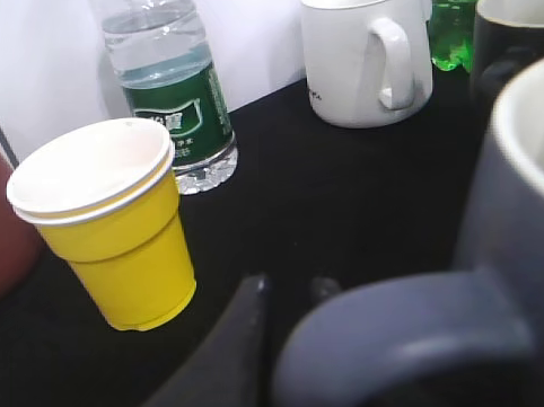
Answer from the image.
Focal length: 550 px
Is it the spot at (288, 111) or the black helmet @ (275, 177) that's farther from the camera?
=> Not in the image.
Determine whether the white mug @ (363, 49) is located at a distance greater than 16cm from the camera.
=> Yes.
